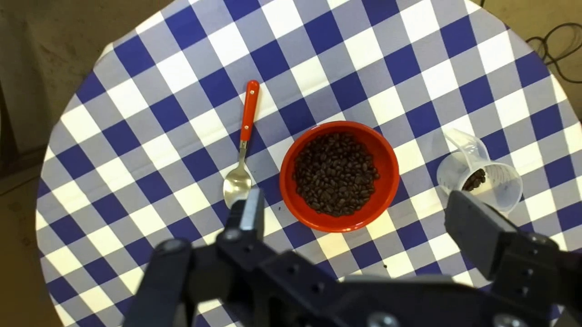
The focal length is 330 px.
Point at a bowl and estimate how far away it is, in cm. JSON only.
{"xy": [385, 164], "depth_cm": 48.2}
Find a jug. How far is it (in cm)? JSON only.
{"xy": [450, 171], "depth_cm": 48.7}
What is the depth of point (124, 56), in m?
0.464
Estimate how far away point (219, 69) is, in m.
0.470
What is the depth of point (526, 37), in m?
1.200
